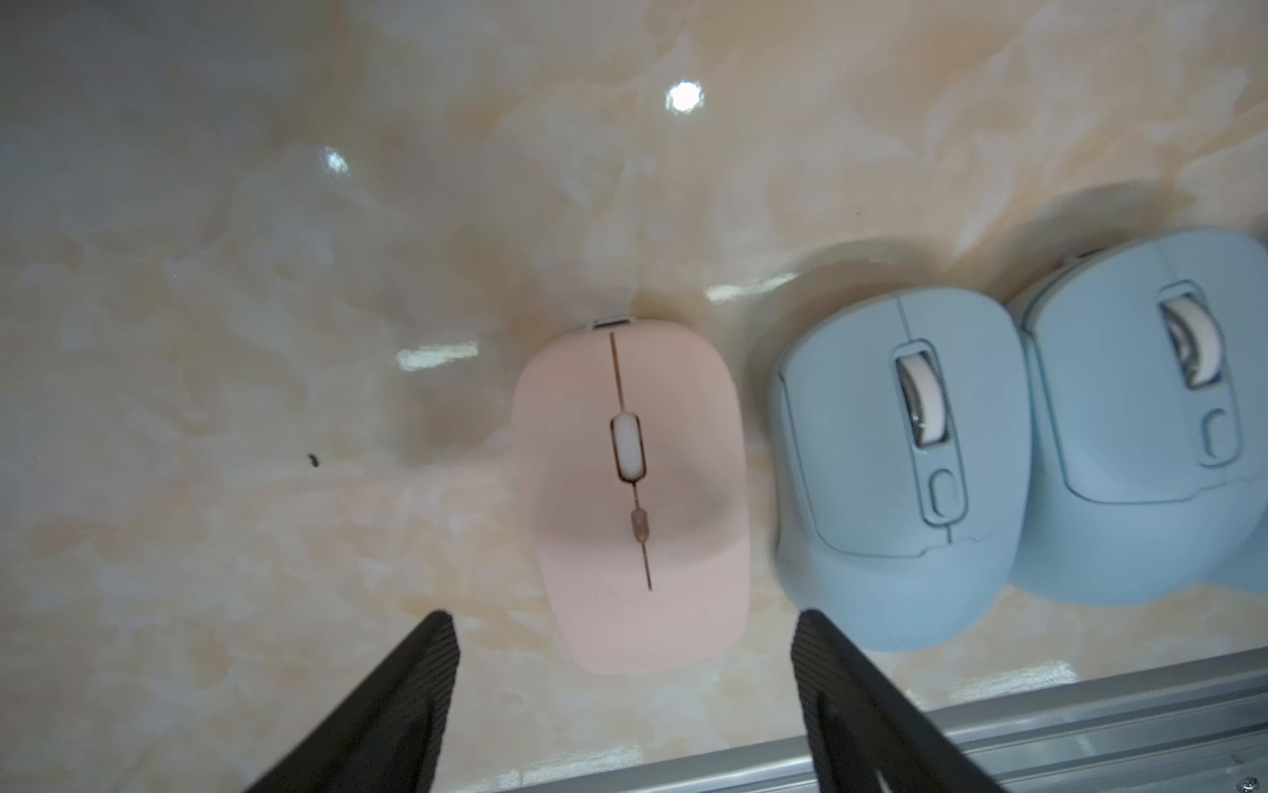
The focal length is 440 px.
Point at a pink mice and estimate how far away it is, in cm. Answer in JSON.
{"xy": [627, 406], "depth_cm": 10.2}
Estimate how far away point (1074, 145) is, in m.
0.105
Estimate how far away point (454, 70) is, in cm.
9.1
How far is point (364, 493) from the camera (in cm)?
12.7
